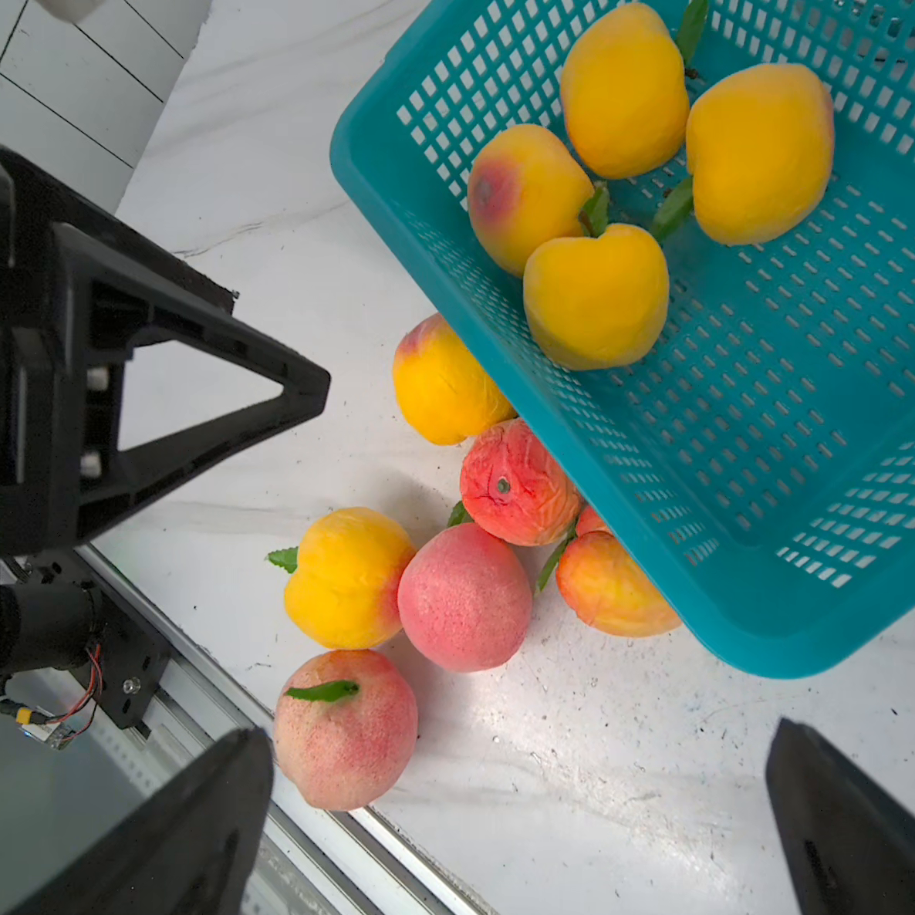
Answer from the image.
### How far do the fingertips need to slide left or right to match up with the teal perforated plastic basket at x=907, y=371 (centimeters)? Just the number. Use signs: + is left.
-20.2

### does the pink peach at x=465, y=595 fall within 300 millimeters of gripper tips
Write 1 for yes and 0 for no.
1

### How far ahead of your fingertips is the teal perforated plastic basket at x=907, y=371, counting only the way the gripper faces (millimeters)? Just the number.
202

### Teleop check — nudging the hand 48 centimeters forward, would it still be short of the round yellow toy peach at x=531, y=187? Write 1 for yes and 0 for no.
0

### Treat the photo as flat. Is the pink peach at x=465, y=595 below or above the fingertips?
above

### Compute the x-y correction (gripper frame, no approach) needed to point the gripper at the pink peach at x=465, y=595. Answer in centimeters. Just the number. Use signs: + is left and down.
[2.9, 8.7]

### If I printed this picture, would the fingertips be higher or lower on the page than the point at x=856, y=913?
higher

